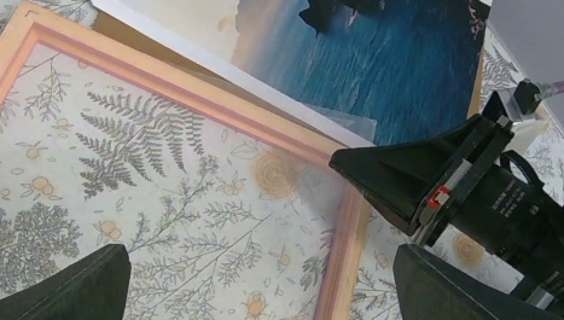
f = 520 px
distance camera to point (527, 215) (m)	0.36
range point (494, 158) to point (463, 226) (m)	0.05
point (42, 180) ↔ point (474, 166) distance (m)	0.32
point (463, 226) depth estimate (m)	0.38
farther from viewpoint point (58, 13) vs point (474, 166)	point (58, 13)
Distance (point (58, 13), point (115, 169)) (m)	0.14
